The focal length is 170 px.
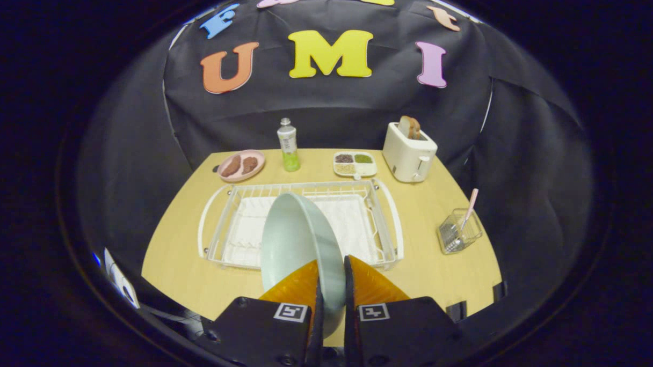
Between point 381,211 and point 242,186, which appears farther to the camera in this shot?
point 242,186

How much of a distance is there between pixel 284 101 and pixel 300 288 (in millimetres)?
777

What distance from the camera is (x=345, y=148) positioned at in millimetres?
844

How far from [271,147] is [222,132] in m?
0.297

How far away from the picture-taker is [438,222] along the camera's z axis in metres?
0.433

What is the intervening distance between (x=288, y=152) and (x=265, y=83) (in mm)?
398

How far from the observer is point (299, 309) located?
0.205 feet

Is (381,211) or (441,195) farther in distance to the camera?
(441,195)

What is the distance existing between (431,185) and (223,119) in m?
1.000

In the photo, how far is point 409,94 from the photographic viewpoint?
63.0 cm

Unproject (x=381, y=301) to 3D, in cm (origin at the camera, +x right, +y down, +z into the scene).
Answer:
(2.9, 7.7, 7.1)

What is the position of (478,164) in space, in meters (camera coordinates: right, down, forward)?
(0.900, -0.143, 0.728)

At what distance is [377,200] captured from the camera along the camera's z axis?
43.1 cm

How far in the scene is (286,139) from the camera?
0.551m

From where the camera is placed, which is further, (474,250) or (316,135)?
(316,135)

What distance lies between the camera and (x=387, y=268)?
0.334 meters

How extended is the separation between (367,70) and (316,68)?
21.4 cm

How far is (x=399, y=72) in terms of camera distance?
1.818 feet

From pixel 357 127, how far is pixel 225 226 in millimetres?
710

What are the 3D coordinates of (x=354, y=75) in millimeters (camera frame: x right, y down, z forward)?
(109, -532, 589)

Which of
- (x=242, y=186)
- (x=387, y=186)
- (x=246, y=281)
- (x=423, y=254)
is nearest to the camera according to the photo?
(x=246, y=281)

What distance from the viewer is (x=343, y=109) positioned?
70.5 centimetres

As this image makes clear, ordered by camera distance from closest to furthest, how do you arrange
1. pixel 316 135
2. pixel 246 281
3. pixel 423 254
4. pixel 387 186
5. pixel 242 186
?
1. pixel 246 281
2. pixel 423 254
3. pixel 242 186
4. pixel 387 186
5. pixel 316 135
